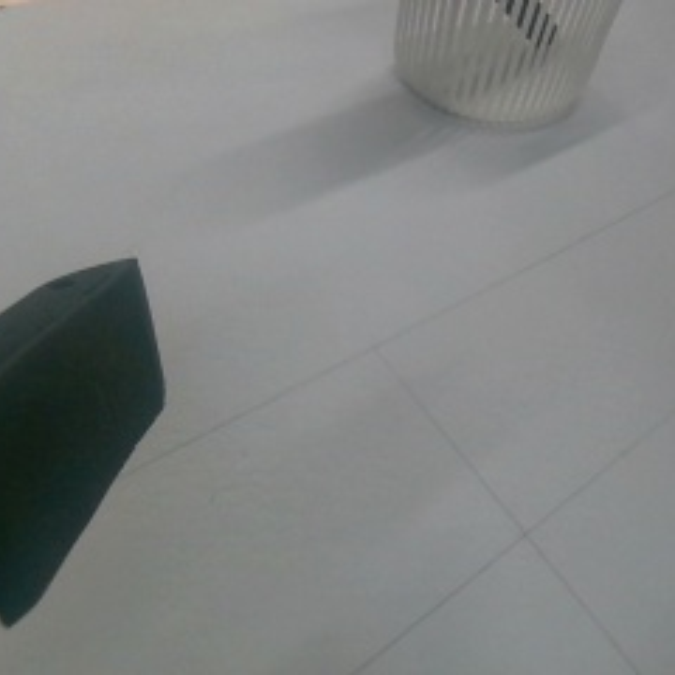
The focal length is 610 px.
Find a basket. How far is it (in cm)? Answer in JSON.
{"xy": [502, 57], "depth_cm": 31.5}
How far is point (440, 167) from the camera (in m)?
0.325
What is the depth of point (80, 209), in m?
0.264
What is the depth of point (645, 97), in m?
0.405
